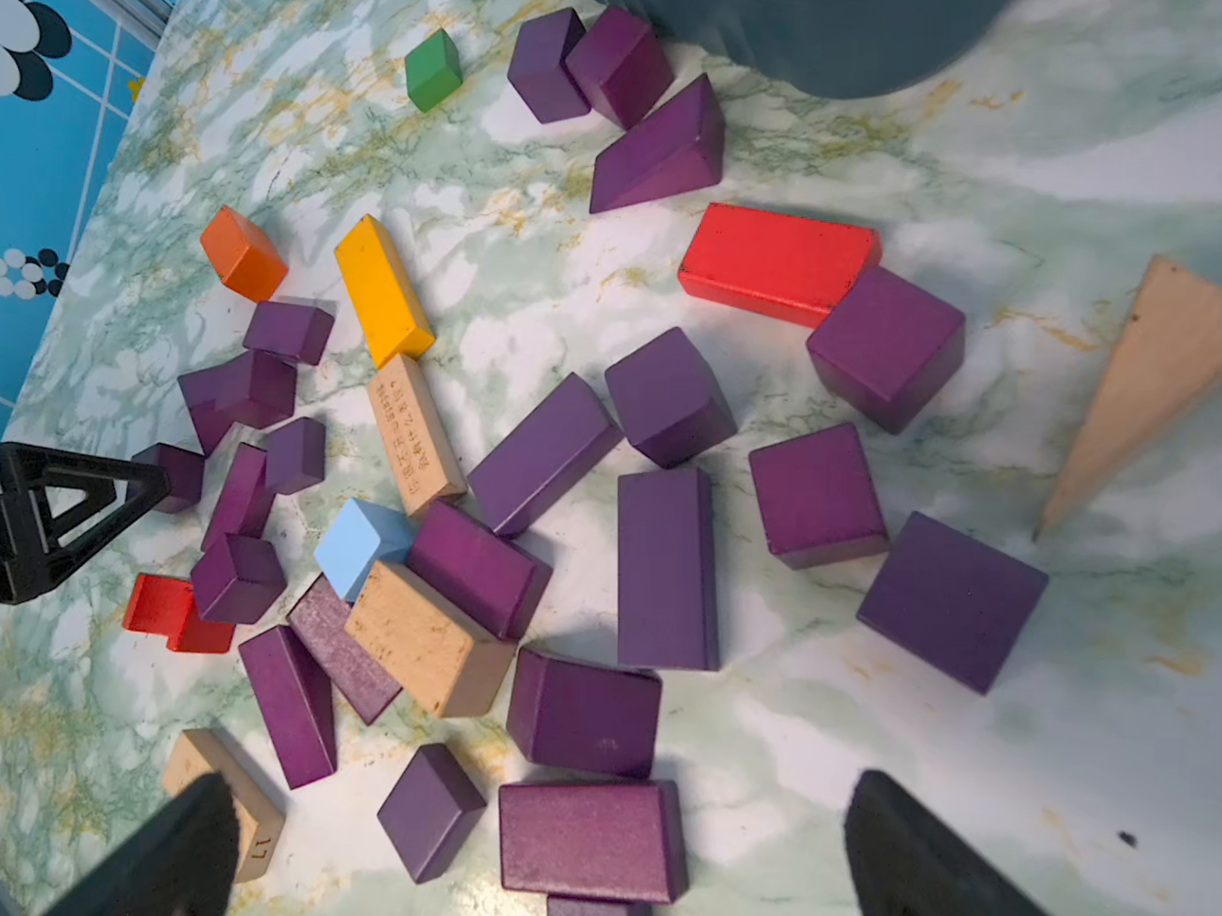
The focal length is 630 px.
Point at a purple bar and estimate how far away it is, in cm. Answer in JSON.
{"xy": [593, 839], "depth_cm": 19.0}
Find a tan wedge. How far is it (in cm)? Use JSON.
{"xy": [1153, 372], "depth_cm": 14.3}
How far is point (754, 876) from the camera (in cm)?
18.0
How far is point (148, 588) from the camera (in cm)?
33.1
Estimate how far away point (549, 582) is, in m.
0.24
